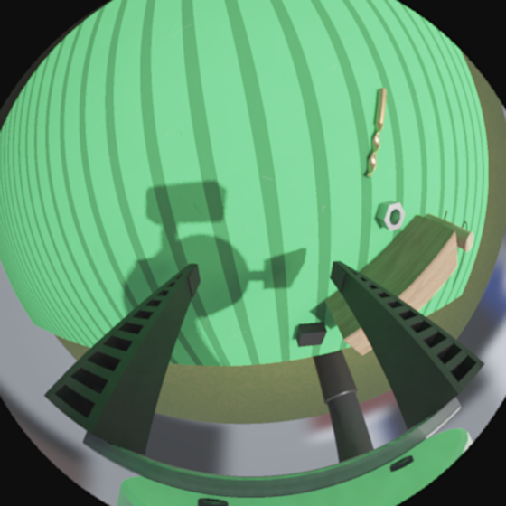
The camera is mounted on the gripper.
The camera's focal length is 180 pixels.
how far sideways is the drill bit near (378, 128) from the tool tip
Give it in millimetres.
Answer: Maybe 103 millimetres to the right.
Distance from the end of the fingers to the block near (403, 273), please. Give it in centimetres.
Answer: Something like 12.8 centimetres.
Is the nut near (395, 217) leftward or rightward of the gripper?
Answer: I'm going with right.
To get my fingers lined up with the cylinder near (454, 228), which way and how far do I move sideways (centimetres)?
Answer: For the cylinder near (454, 228): 19.8 centimetres to the right.
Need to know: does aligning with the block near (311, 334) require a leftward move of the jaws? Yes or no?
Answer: no
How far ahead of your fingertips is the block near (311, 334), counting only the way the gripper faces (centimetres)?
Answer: Approx. 3.0 centimetres.
